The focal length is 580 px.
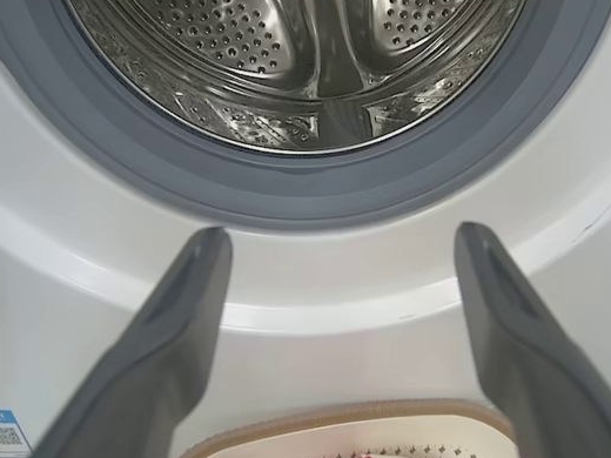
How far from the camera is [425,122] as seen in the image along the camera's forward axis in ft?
1.284

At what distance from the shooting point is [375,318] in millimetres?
429

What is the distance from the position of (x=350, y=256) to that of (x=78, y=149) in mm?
191

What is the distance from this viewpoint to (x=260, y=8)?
2.171 ft

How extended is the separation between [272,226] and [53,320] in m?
0.164

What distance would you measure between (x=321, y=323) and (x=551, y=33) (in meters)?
0.252

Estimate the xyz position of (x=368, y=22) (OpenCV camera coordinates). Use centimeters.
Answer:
(7.2, -23.5, 63.4)

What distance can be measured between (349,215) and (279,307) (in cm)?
9.5

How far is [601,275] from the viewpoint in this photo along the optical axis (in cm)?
39.7

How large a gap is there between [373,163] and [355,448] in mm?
239

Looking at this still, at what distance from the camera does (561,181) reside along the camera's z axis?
367mm

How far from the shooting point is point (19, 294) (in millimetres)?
400

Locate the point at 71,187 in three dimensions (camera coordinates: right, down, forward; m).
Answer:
(-0.146, -0.027, 0.370)

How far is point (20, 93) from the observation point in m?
0.328

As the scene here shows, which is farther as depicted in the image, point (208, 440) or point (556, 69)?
point (208, 440)

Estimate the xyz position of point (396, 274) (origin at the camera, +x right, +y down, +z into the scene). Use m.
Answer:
(0.066, 0.032, 0.420)

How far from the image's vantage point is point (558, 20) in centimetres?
30.0

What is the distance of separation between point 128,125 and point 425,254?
217 millimetres

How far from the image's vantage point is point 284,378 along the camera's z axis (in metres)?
0.463
